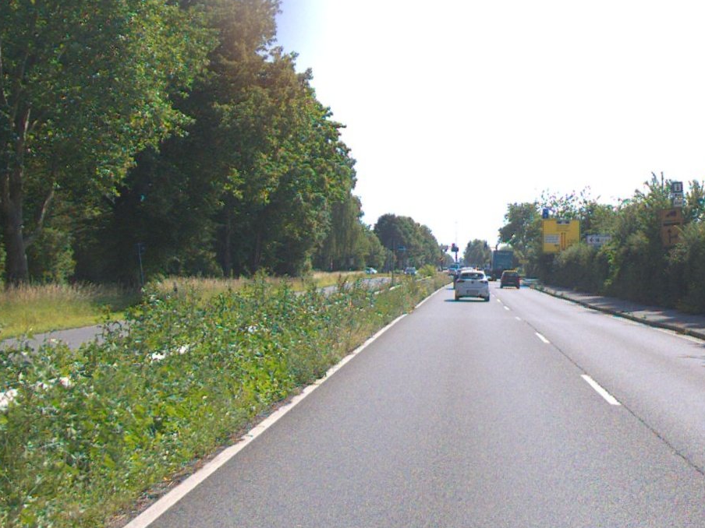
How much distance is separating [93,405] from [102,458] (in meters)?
0.57

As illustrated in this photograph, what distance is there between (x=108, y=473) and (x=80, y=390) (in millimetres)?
705

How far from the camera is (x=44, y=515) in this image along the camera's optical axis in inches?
262

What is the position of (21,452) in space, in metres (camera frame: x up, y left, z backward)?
(-0.99, 1.80, -7.14)

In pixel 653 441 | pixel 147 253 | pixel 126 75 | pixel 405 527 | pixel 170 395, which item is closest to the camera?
pixel 405 527

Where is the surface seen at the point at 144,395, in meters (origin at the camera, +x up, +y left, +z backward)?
(-0.89, 1.47, -9.21)

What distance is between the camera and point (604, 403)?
1413 centimetres

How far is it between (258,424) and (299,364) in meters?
4.16

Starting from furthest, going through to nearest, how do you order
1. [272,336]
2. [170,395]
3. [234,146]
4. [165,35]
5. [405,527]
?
[234,146], [165,35], [272,336], [170,395], [405,527]

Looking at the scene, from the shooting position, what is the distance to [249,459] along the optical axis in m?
10.2

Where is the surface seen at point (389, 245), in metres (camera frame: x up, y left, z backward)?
(0.75, -1.59, -54.35)

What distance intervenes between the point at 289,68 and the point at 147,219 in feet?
35.5

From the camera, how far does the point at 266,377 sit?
13.6 m

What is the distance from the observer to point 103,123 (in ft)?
148

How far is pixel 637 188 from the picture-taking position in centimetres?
6402

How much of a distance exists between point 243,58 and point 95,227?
12043 millimetres

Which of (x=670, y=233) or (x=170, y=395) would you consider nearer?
(x=170, y=395)

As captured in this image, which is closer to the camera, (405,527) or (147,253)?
(405,527)

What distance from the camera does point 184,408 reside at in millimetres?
9884

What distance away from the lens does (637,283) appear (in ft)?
182

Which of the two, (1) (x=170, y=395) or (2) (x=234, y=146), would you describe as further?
(2) (x=234, y=146)

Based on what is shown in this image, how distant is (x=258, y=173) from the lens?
5693 cm

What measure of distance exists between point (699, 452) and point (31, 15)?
45.7m
